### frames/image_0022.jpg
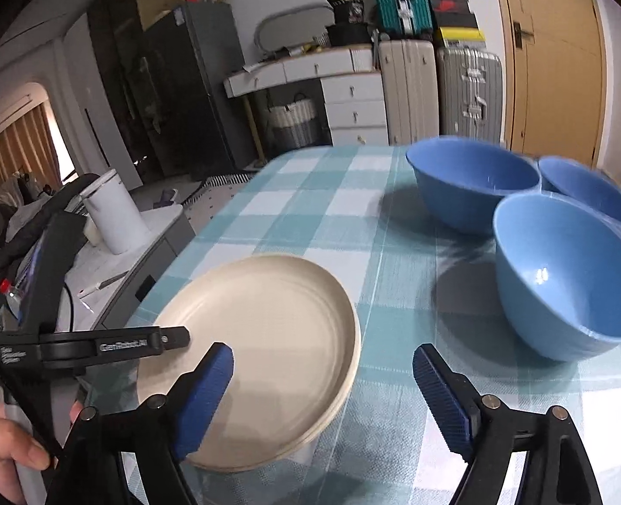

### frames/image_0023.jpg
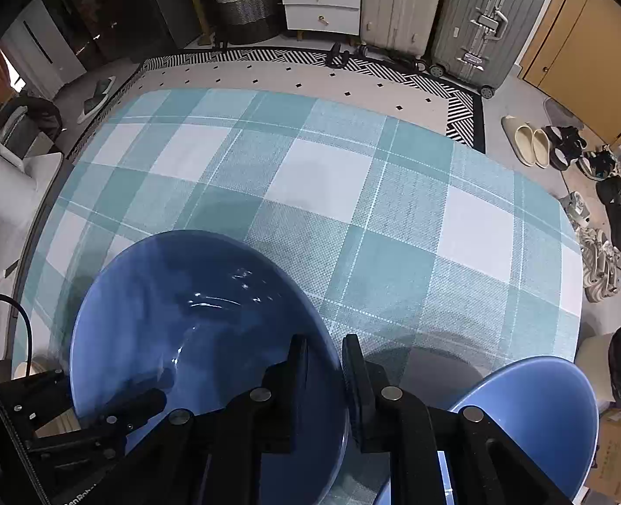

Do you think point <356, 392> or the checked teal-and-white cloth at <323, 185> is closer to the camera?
point <356, 392>
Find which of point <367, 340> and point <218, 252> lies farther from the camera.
point <367, 340>
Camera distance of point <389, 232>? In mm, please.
roughly 207 mm
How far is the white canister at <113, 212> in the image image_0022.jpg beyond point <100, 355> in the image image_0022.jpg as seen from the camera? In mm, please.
roughly 476 mm
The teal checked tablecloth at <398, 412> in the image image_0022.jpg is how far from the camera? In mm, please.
roughly 163 mm
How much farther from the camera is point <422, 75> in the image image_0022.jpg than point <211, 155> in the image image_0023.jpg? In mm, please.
827 mm
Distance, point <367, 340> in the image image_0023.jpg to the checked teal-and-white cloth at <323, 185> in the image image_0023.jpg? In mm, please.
roughly 131 mm
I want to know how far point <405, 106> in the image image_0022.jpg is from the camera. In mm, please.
roughly 1230 mm
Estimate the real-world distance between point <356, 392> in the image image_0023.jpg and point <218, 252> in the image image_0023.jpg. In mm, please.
roughly 93 mm
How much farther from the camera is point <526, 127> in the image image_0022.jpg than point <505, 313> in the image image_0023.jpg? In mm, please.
1141 mm
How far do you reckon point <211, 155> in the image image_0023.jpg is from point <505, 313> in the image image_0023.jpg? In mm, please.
roughly 310 mm
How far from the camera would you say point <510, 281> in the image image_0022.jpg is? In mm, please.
roughly 137 mm
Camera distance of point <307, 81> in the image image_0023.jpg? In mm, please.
roughly 899 mm
